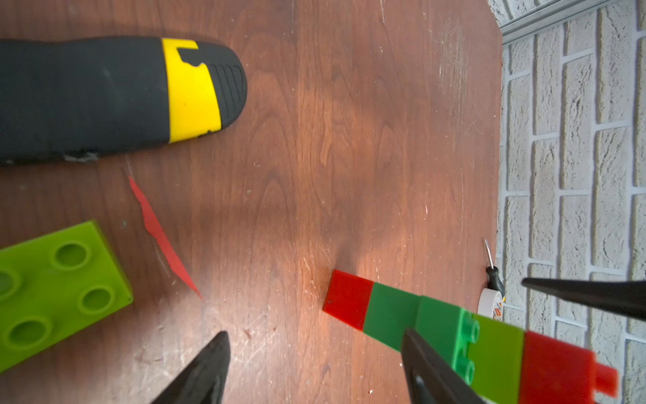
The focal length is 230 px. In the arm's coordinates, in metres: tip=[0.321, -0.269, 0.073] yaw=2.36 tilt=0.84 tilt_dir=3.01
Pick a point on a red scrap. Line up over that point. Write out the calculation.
Red scrap: at (161, 237)
Where the gripper would land: (255, 296)
Offset right in the picture ≈ -0.048 m
Offset up in the picture ≈ 0.038 m
Picture right, in the arm's axes = (cos(yaw), sin(yaw)) = (cos(2.36), sin(2.36)) = (-0.710, 0.704)
Picture up, in the arm's axes = (-sin(yaw), cos(yaw)) = (-0.704, -0.710)
Move = offset right * picture right + offset up * picture up = -0.048 * (-0.710, 0.704) + 0.038 * (-0.704, -0.710) = (0.007, -0.061) m
Goal = tip + move = (0.321, -0.269) + (0.007, -0.061) = (0.328, -0.330) m
Length of the move = sqrt(0.007^2 + (-0.061)^2) = 0.061 m
Lined up before the move (within 0.02 m)? 0.061 >= 0.02, so no
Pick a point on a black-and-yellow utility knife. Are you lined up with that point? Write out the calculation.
Black-and-yellow utility knife: at (105, 94)
Where the gripper would land: (255, 296)
Offset right in the picture ≈ -0.067 m
Offset up in the picture ≈ 0.089 m
Picture right, in the arm's axes = (cos(yaw), sin(yaw)) = (cos(2.36), sin(2.36)) = (-0.710, 0.704)
Picture up, in the arm's axes = (-sin(yaw), cos(yaw)) = (-0.704, -0.710)
Move = offset right * picture right + offset up * picture up = -0.067 * (-0.710, 0.704) + 0.089 * (-0.704, -0.710) = (-0.015, -0.110) m
Goal = tip + move = (0.321, -0.269) + (-0.015, -0.110) = (0.306, -0.379) m
Length of the move = sqrt((-0.015)^2 + (-0.110)^2) = 0.111 m
Lined up (within 0.02 m)? 0.111 >= 0.02, so no
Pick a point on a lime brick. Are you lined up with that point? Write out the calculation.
Lime brick: at (52, 279)
Where the gripper would land: (255, 296)
Offset right in the picture ≈ -0.079 m
Offset up in the picture ≈ 0.030 m
Picture right, in the arm's axes = (cos(yaw), sin(yaw)) = (cos(2.36), sin(2.36)) = (-0.710, 0.704)
Picture up, in the arm's axes = (-sin(yaw), cos(yaw)) = (-0.704, -0.710)
Move = offset right * picture right + offset up * picture up = -0.079 * (-0.710, 0.704) + 0.030 * (-0.704, -0.710) = (0.035, -0.077) m
Goal = tip + move = (0.321, -0.269) + (0.035, -0.077) = (0.356, -0.346) m
Length of the move = sqrt(0.035^2 + (-0.077)^2) = 0.085 m
Lined up (within 0.02 m)? 0.085 >= 0.02, so no
